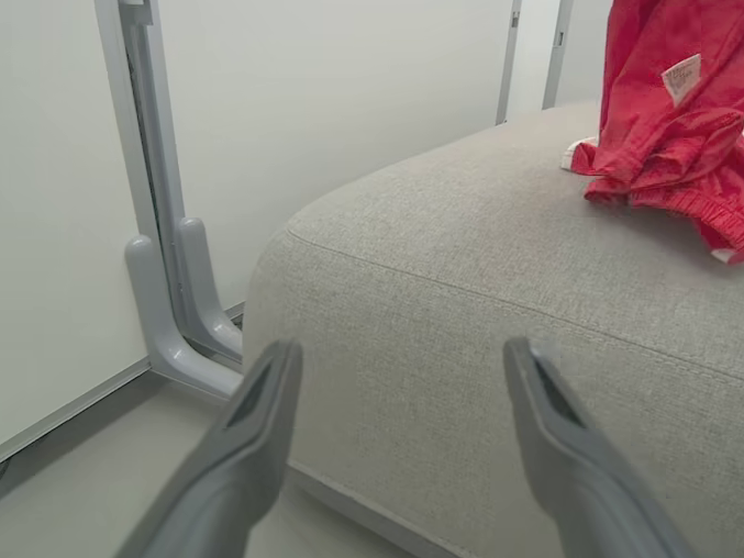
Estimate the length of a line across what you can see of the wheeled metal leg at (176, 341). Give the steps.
Real size ≈ 18.6 cm
Endpoints: (127, 265), (210, 394)
Size in pixels = sqrt((210 - 127)^2 + (394 - 265)^2) = 153 px
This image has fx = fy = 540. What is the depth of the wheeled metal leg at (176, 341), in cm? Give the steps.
Depth = focal length * real size / size in pixels = 540 * 18.6 / 153 = 65.6 cm
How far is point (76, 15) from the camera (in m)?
0.502
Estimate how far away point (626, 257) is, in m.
0.367
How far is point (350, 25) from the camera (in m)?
0.867
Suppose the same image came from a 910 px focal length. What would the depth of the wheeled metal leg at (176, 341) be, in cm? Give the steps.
Depth = focal length * real size / size in pixels = 910 * 18.6 / 153 = 110.6 cm
